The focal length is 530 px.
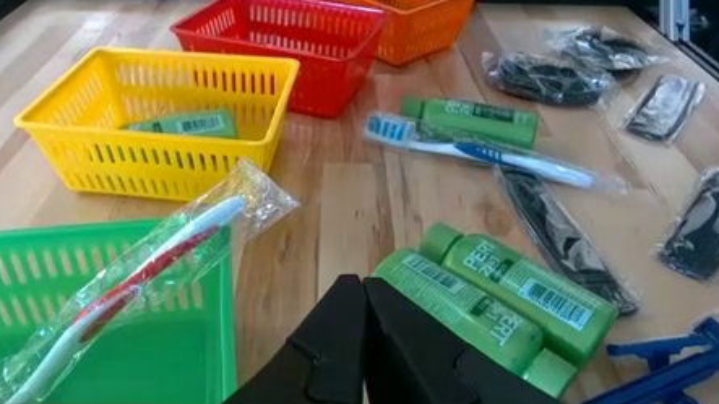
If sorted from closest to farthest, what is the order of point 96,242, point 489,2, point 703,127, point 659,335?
point 96,242, point 659,335, point 703,127, point 489,2

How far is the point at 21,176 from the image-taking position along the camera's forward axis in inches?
13.30

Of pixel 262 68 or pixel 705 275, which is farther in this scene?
pixel 262 68

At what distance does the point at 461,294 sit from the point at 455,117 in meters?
0.177

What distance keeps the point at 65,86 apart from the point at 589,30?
1.687 ft

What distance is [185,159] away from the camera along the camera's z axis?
0.979ft

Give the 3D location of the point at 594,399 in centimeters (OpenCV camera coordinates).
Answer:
(10.1, 8.5, 23.2)

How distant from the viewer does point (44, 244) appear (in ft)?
0.709

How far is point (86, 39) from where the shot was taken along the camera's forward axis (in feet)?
1.708

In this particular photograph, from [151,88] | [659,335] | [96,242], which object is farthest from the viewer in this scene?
[151,88]

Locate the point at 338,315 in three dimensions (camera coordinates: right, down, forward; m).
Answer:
(-0.004, 0.018, 0.084)

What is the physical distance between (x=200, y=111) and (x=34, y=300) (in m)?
0.174

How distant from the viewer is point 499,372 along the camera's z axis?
0.067m

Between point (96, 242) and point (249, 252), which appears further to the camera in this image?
point (249, 252)

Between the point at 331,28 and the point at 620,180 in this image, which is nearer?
the point at 620,180

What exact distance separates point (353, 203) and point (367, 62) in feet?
0.506

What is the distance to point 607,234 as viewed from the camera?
32.8cm

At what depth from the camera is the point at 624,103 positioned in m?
0.470

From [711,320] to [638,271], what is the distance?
0.165 feet

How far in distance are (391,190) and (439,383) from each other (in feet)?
0.947

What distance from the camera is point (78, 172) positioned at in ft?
1.031

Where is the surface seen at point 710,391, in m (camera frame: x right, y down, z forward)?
(0.155, 0.085, 0.243)

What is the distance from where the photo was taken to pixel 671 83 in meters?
0.500
